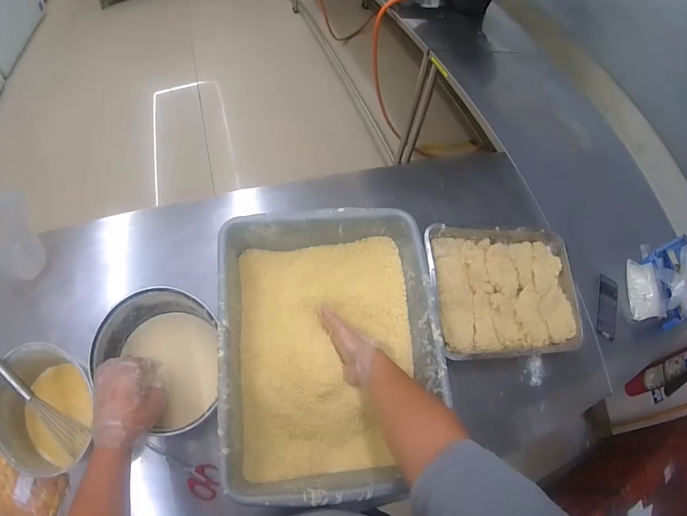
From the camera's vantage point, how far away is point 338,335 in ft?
2.056

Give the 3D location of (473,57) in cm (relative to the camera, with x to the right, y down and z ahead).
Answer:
(64.7, -89.3, 153.4)

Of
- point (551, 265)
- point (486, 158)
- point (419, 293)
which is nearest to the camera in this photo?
point (419, 293)

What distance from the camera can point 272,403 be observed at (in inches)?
22.73

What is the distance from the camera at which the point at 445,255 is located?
810 millimetres

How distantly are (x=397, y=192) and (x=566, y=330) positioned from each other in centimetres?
52.8

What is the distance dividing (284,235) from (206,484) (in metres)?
0.464

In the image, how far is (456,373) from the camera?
27.26 inches

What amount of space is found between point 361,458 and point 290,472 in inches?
5.01

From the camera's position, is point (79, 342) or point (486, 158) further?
point (486, 158)

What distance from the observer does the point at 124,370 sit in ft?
1.544

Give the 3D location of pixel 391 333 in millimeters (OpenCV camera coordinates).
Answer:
(85, 128, 652)

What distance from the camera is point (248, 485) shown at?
0.480 m

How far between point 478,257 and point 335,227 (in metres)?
0.347

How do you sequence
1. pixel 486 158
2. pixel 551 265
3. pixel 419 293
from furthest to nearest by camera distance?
pixel 486 158
pixel 551 265
pixel 419 293

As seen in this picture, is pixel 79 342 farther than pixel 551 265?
No

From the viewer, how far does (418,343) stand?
624 mm

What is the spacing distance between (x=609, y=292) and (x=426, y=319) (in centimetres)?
64.9

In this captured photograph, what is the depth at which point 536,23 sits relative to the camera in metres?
1.244

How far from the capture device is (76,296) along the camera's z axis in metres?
0.711

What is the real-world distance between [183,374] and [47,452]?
0.330 meters

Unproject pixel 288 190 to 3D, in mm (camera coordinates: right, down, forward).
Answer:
(-148, -185, 1040)
